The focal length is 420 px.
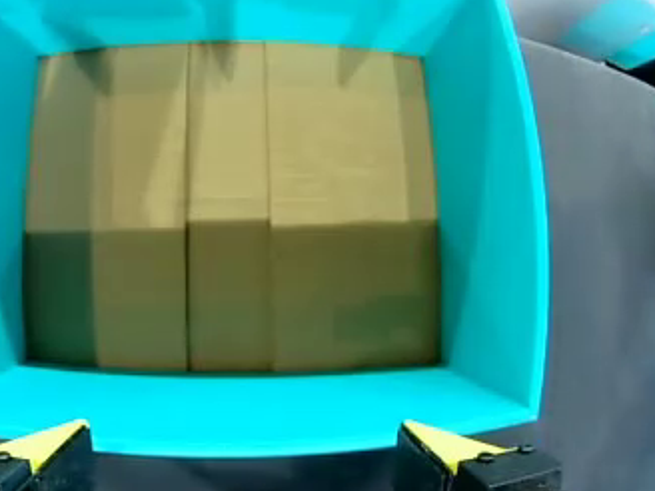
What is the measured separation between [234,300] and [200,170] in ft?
0.351

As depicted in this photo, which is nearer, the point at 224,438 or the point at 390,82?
the point at 224,438

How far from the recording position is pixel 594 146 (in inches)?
16.35

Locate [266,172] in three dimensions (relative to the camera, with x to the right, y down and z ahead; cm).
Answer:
(-4.8, -5.8, 33.2)

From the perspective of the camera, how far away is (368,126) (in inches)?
13.82

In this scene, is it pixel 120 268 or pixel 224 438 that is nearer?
pixel 224 438

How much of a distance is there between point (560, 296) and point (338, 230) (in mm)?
249

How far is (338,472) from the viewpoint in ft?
1.108

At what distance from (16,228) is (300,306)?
0.245 metres

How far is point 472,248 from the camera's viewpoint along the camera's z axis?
1.002ft

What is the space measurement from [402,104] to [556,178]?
0.187 metres

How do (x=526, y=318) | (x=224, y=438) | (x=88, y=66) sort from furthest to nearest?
(x=88, y=66) > (x=526, y=318) > (x=224, y=438)

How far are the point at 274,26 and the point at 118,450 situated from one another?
32.5cm

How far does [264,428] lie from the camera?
0.700 ft

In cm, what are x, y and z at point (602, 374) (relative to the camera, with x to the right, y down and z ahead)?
(33.2, 14.0, 40.5)

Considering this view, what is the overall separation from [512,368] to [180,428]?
20.5cm

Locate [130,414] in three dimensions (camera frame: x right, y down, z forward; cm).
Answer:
(-11.2, 9.9, 21.3)

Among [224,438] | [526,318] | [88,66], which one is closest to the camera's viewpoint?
[224,438]

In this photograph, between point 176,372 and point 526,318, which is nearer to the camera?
point 526,318

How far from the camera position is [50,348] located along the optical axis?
28.8 centimetres

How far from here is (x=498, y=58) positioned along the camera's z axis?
24.9cm

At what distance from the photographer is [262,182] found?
13.03 inches

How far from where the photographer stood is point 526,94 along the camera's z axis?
23.4cm
